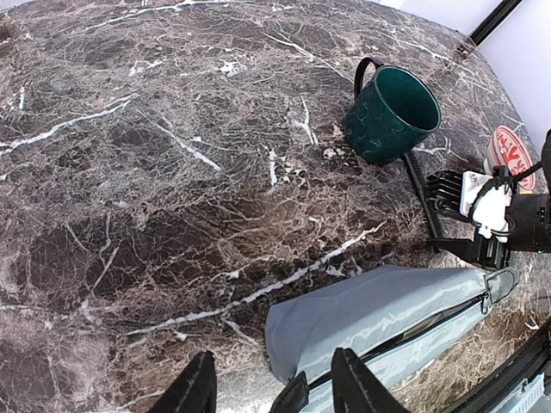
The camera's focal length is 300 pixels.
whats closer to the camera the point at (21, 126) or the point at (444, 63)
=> It looks like the point at (21, 126) is nearer.
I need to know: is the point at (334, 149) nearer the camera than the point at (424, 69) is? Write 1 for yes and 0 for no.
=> 1
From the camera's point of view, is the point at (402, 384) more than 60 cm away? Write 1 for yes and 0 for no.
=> 0
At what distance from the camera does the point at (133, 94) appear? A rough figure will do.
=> It's 29 cm away.
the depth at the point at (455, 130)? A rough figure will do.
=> Maybe 41 cm.
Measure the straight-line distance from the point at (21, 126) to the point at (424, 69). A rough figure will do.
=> It comes to 62 cm.
